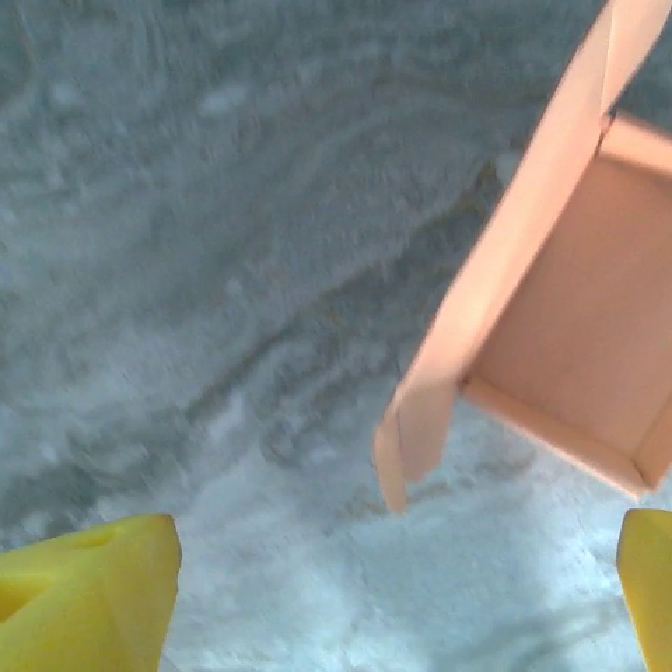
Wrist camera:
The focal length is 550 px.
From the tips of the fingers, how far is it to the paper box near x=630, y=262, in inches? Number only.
10
